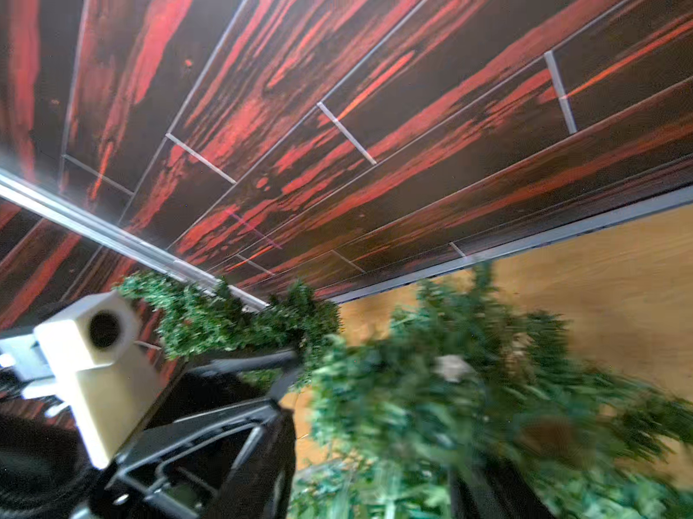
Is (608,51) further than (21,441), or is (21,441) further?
(608,51)

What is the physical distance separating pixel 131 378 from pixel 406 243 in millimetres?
477

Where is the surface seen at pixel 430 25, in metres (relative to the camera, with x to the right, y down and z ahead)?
(0.084, -0.217, 0.282)

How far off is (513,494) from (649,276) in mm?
450

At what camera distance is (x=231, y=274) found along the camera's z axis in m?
0.861

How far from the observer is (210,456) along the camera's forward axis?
0.177 meters

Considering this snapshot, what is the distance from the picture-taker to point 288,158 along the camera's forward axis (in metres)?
0.454

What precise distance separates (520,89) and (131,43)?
1.488 ft

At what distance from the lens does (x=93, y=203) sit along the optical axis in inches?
27.10

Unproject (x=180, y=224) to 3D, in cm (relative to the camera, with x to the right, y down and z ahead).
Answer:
(-37.1, -7.4, 68.1)

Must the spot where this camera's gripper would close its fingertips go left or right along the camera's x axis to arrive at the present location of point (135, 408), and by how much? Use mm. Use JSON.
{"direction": "left", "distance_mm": 135}

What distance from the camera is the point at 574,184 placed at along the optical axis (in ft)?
1.300

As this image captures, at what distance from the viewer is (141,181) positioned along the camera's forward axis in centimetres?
57.9

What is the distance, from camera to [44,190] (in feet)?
2.269

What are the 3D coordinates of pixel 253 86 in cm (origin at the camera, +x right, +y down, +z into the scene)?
(-11.4, -20.1, 36.9)

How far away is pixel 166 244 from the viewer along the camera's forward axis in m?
0.783

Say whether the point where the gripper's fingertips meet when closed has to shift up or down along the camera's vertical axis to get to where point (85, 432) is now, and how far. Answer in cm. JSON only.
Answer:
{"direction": "down", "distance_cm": 3.6}

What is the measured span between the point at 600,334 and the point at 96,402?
19.62 inches

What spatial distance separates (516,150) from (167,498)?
46.1 centimetres

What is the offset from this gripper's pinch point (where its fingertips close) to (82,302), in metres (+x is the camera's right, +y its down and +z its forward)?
(-0.148, -0.028, 0.071)

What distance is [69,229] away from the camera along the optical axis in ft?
2.443

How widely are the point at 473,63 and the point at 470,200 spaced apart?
197 mm

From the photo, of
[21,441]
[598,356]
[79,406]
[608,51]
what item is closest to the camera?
[79,406]

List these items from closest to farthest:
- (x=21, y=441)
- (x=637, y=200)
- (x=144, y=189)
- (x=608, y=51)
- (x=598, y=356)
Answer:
(x=21, y=441) < (x=608, y=51) < (x=598, y=356) < (x=637, y=200) < (x=144, y=189)

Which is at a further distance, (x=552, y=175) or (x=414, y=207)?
(x=414, y=207)

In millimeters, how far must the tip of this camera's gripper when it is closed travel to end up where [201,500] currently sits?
140

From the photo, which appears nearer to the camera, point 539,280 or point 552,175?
point 552,175
